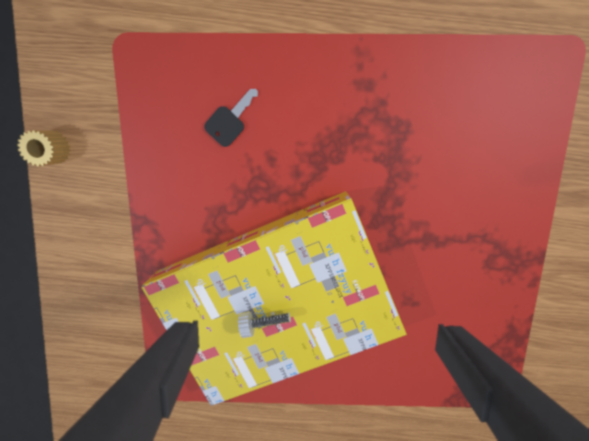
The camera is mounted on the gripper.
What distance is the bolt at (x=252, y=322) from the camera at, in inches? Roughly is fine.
11 inches
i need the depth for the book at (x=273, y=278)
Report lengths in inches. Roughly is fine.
11 inches
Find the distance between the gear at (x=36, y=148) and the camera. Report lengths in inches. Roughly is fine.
11 inches
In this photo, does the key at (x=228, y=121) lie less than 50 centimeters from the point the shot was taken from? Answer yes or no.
yes
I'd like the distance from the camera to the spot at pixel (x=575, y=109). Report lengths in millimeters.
271 millimeters
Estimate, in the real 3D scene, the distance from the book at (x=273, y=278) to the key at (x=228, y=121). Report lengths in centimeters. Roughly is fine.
13 centimeters
